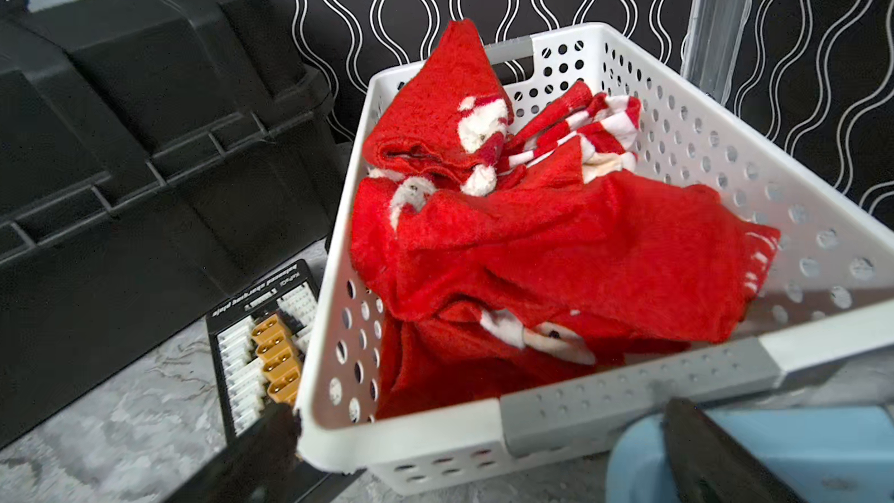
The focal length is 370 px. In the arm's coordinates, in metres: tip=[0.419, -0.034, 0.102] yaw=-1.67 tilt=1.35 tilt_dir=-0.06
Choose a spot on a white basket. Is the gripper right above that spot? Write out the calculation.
White basket: pixel (719, 155)
Spot straight below the gripper: (493, 441)
Offset right in the picture ≈ 0.123 m
Offset up in the picture ≈ 0.138 m
Picture right, in the arm's axes = (cos(yaw), sin(yaw)) = (cos(-1.67), sin(-1.67)) = (-0.099, -0.995)
Picture up, in the arm's axes = (-sin(yaw), cos(yaw)) = (0.995, -0.099)
Move = offset right · picture right + offset up · picture up = 0.123 · (-0.099, -0.995) + 0.138 · (0.995, -0.099) = (0.125, -0.136) m
New position = tip + move = (0.419, -0.034) + (0.125, -0.136) = (0.544, -0.170) m
Length of the move = √(0.125² + (-0.136)²) = 0.185 m
Lined up (within 0.02 m)? 0.185 ≥ 0.02, so no
